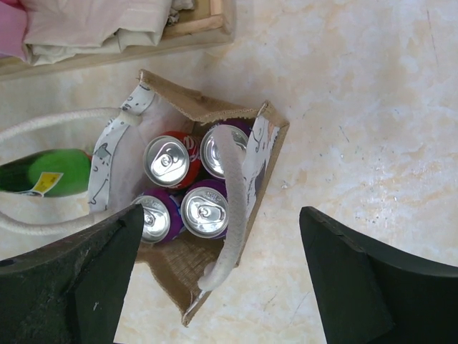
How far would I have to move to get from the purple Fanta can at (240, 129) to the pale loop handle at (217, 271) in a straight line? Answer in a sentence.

The direct distance between the purple Fanta can at (240, 129) and the pale loop handle at (217, 271) works out to 153 mm.

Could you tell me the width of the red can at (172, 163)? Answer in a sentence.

In reality, the red can at (172, 163) is 62 mm wide.

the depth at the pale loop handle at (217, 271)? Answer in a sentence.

From where the picture was taken, the pale loop handle at (217, 271) is about 174 mm away.

